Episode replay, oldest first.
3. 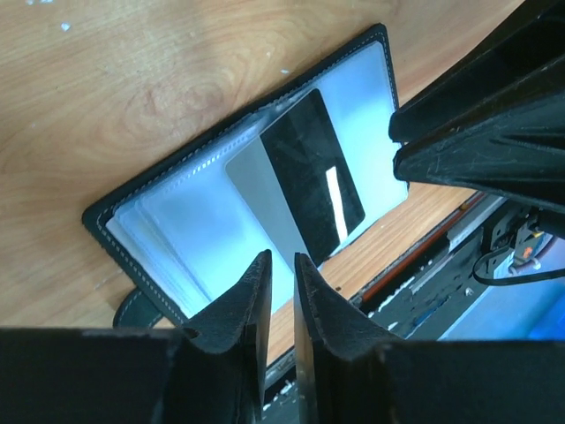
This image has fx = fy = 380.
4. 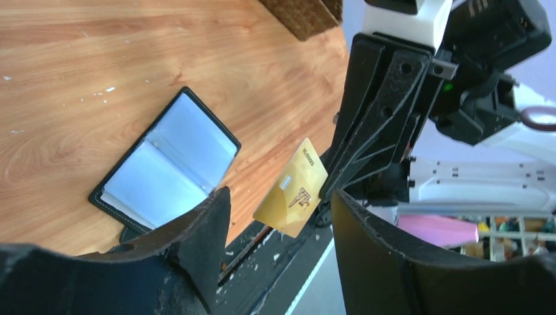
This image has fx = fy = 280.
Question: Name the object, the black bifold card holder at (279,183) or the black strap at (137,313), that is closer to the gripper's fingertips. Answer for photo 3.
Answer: the black bifold card holder

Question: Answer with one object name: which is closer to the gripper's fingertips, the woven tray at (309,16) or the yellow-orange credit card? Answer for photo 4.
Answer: the yellow-orange credit card

